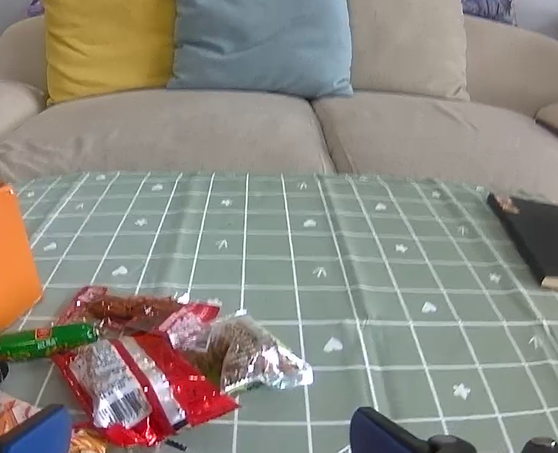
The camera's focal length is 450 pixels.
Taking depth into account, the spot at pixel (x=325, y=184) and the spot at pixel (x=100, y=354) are 40.5 cm apart.
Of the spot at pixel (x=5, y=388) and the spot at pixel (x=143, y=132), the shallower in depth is the spot at pixel (x=5, y=388).
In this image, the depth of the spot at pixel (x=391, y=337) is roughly 34.8 cm.
